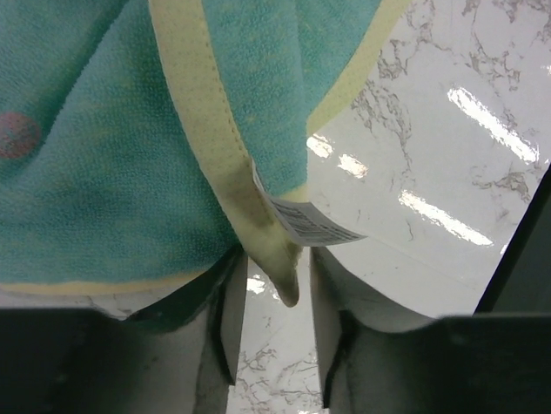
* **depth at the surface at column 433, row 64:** 7.0 in.
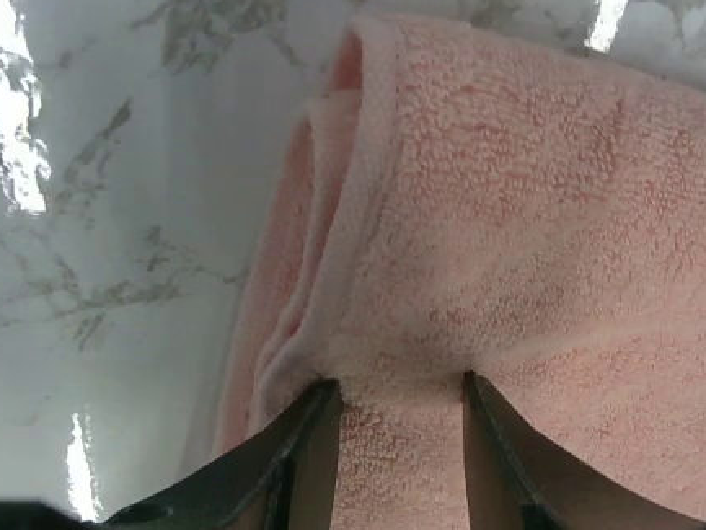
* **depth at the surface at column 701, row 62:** 5.6 in.
